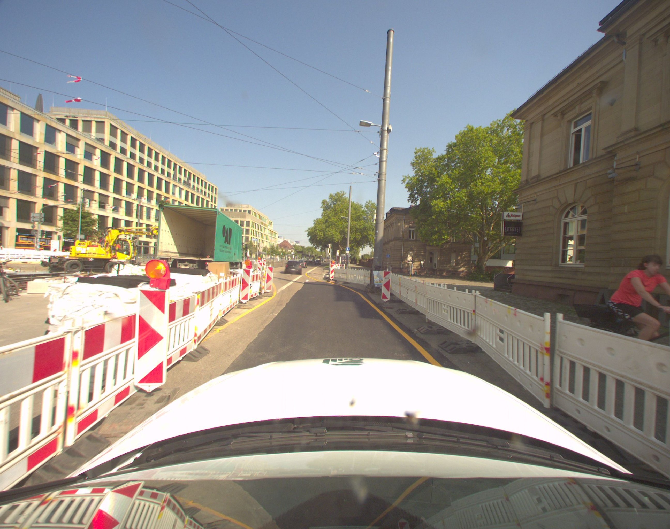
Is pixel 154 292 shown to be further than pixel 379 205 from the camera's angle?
No

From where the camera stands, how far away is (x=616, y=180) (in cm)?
875

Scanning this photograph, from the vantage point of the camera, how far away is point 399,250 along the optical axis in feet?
135

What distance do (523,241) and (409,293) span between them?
30.1 ft

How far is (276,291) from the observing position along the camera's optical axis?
12.2 meters

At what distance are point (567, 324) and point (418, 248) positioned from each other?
40.2 m

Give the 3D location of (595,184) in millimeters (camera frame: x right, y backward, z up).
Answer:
(10156, -9962, 3084)

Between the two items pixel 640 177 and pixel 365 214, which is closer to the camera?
pixel 640 177

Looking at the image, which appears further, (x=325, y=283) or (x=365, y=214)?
(x=365, y=214)

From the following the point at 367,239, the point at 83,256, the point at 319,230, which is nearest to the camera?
the point at 83,256

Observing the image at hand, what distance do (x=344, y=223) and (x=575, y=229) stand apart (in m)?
45.5

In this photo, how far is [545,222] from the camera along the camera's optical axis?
12313 millimetres

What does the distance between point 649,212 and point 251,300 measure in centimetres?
1350

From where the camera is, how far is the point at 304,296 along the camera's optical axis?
10703 mm

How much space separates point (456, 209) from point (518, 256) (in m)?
18.4

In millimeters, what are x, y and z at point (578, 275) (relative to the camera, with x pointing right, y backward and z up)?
(9889, -10402, -513)

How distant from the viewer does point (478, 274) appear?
3440 centimetres

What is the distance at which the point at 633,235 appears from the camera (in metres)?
8.18

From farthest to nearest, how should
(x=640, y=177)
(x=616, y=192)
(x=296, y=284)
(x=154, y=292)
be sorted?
(x=296, y=284) > (x=616, y=192) > (x=640, y=177) > (x=154, y=292)

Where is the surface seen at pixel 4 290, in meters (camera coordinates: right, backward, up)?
(-10.24, -7.65, -0.82)

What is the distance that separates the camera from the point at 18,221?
32972mm

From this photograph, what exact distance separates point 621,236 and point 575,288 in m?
2.74

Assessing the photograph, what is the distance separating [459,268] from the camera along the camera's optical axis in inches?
1632
